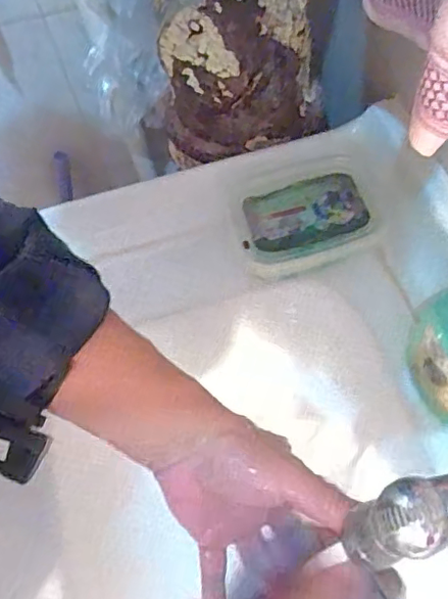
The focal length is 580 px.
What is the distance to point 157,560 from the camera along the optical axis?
20.48 inches

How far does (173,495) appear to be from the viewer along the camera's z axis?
0.400m

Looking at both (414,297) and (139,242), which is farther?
(139,242)

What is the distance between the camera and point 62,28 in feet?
2.160

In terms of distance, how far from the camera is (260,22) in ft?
1.607

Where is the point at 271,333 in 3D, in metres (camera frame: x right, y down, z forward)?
(0.049, 0.032, 0.597)

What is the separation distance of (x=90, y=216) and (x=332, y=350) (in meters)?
0.279

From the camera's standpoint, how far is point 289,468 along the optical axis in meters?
0.385

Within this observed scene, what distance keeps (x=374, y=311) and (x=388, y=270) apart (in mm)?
41

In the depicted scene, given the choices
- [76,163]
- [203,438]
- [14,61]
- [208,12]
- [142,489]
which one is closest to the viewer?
[203,438]

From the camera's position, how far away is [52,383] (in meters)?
0.351

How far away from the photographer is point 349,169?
1.837ft

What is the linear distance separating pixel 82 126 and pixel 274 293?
399mm

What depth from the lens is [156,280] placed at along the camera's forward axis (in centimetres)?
60.7

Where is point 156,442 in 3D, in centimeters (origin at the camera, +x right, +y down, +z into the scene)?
(-4.2, 8.7, 38.2)

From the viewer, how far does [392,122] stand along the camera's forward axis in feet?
1.849

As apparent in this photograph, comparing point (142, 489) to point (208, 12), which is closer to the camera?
point (208, 12)

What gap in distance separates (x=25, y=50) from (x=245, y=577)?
0.629 meters

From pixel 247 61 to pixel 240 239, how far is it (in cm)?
16.5

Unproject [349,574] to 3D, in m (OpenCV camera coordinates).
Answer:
(0.077, 0.165, 0.377)

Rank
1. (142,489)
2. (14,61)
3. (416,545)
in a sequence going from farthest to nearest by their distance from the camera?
(14,61) > (142,489) > (416,545)

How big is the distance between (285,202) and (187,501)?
0.284m

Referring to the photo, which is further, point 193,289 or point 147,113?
point 147,113
